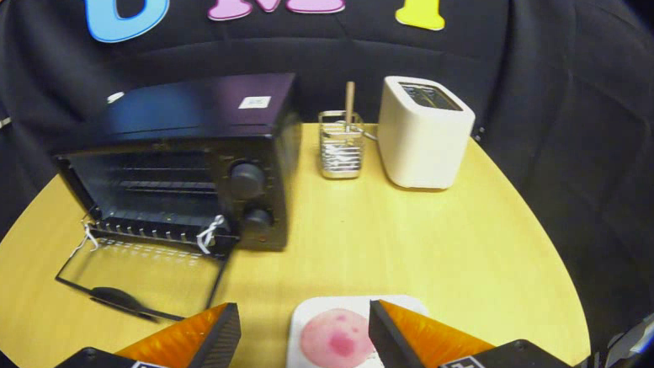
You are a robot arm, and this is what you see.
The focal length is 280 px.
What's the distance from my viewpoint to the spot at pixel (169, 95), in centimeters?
About 33.5 cm.
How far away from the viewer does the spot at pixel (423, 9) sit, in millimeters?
About 605 mm.
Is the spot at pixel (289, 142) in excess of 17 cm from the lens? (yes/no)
Yes.
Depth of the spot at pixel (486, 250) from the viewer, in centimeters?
About 34.7 cm.
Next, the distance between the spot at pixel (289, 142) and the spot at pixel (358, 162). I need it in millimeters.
About 177 mm.
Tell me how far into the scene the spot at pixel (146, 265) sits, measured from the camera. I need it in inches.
About 12.0 in.
